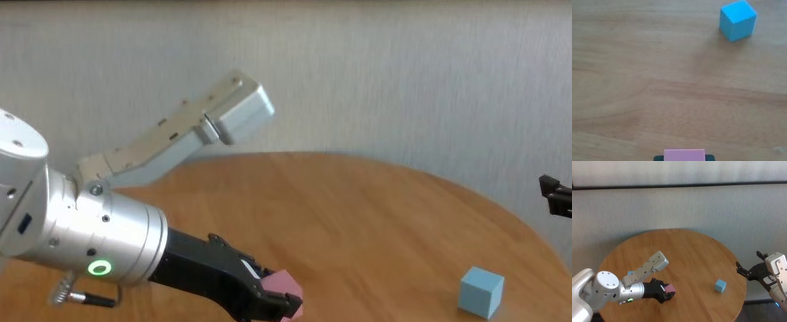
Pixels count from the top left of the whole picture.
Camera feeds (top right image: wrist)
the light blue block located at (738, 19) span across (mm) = 46
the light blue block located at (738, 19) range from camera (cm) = 25.5
